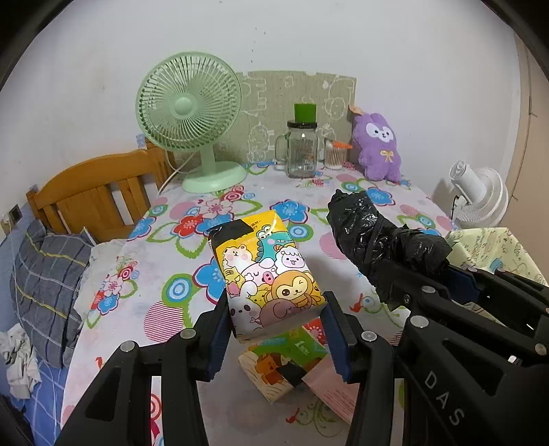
[request] The yellow cartoon tissue pack — how wide is it in reality in centimeters?
[reply] roughly 4.5 cm
[request] Checking: how far is the yellow cartoon tissue pack from my camera right now in centimeters?
[reply] roughly 11.1 cm
[request] Looking at this photo, what's the depth of the flowered table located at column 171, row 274 in centimeters?
[reply] roughly 27.5 cm
